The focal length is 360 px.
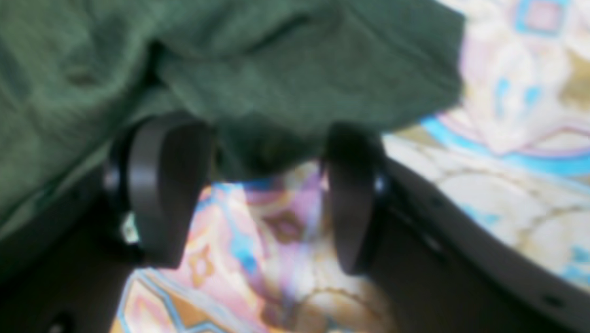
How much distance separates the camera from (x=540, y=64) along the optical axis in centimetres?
11.8

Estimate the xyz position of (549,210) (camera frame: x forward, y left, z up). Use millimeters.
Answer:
(118, -76, -13)

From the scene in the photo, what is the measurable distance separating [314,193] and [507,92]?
0.070m

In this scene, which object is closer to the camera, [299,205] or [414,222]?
[414,222]

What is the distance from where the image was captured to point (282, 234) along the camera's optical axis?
0.144 m

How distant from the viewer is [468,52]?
0.407 feet

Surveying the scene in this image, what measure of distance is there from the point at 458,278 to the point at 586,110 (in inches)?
3.26

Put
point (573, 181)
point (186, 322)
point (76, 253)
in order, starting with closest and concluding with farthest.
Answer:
point (76, 253) < point (573, 181) < point (186, 322)

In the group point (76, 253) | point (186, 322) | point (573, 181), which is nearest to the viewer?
point (76, 253)

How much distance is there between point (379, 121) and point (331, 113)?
15mm

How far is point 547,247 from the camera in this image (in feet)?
0.386

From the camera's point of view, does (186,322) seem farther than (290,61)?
Yes

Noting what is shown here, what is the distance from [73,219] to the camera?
67 millimetres

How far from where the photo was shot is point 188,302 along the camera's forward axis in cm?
16.0

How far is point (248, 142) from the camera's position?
4.95 inches

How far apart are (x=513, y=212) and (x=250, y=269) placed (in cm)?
9.6

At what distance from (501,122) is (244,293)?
11.3 cm

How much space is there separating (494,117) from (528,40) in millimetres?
25

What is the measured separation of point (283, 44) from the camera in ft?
0.404

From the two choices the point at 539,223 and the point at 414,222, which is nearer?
the point at 414,222

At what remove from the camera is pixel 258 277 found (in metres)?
0.148

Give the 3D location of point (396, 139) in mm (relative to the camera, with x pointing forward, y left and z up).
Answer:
(120, -32, 9)

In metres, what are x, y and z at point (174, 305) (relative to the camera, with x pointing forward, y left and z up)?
(0.163, 0.057, -0.065)
